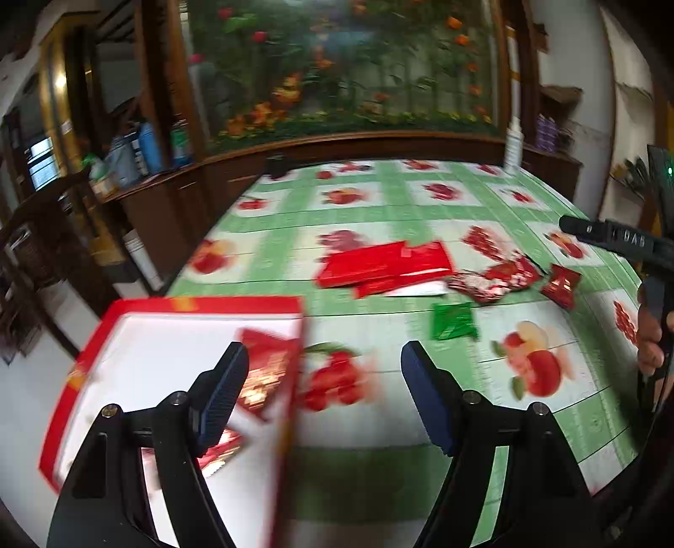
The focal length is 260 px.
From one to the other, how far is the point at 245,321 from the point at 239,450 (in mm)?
130

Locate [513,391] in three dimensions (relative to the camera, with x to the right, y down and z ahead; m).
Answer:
(0.164, 0.100, 0.164)

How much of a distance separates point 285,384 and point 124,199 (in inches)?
68.92

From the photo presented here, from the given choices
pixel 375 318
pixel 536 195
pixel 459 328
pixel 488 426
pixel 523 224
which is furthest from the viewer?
pixel 536 195

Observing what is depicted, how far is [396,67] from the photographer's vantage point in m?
1.010

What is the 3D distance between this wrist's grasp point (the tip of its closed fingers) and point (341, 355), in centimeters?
10.5

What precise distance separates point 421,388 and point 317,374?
14.1 centimetres

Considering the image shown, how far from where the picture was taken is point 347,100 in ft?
3.770

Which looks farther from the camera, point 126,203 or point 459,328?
point 126,203

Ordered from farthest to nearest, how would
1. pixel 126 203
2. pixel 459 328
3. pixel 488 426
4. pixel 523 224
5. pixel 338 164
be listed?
pixel 126 203
pixel 338 164
pixel 523 224
pixel 459 328
pixel 488 426

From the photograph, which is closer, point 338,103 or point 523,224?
point 523,224

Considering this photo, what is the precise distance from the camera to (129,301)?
265 millimetres

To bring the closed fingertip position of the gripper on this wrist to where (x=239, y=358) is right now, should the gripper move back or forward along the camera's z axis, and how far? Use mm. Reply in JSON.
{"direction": "back", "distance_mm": 28}

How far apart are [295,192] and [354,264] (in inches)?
12.97

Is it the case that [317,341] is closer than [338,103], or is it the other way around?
[317,341]

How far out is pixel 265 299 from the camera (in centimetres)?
23.8

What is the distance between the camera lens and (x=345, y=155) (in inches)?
49.11

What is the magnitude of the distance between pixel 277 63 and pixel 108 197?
1.369 metres

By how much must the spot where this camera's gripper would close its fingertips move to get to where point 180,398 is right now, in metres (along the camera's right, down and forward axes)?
(-0.047, 0.006, -0.061)

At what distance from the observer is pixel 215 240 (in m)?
0.412

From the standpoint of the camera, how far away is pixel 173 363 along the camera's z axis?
0.717 feet

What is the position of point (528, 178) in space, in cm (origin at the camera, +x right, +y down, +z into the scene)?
(58.3, -28.0, 52.8)

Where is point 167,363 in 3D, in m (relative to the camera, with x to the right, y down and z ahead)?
(-0.159, 0.089, 0.219)

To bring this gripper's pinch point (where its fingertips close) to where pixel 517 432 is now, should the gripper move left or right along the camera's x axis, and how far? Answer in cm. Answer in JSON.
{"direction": "right", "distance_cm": 6.2}

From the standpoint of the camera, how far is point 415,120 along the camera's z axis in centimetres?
116.7

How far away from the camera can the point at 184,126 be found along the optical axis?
3.774 ft

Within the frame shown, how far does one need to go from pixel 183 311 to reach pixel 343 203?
0.341m
